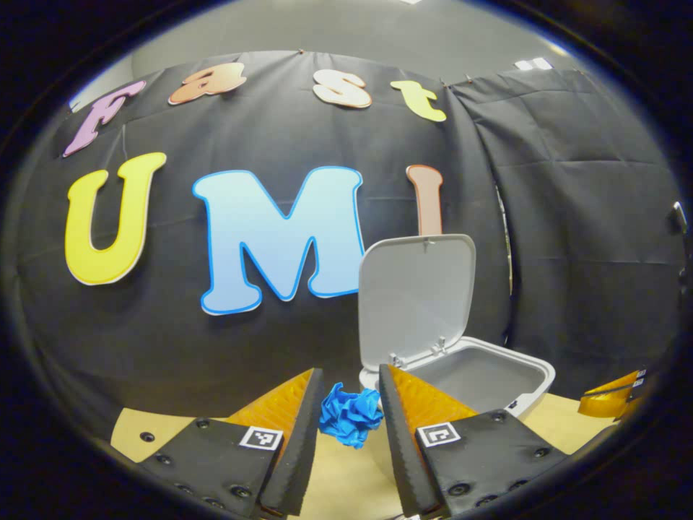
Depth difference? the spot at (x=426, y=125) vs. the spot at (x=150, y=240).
37.4 centimetres
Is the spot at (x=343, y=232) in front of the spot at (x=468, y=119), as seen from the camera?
Yes
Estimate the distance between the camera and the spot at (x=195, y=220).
41.0 centimetres
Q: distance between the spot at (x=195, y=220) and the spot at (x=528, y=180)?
111.8 centimetres
